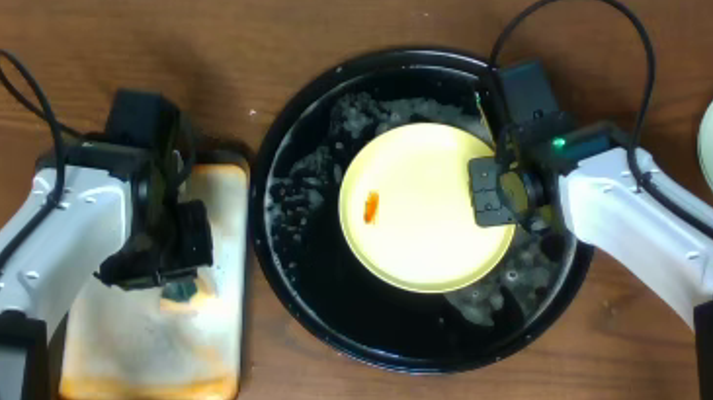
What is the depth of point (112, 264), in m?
0.810
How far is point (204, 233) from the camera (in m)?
0.806
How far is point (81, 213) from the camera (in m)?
0.572
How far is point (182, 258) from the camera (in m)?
0.801
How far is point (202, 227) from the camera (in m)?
0.808
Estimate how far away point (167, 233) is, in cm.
76.3
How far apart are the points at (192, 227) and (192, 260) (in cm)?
3.1
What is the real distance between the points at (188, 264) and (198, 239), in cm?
2.5
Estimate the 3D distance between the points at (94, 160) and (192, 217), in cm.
18.9
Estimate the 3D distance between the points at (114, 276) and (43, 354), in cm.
34.5
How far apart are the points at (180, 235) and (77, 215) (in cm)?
23.2
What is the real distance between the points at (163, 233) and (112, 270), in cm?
8.5
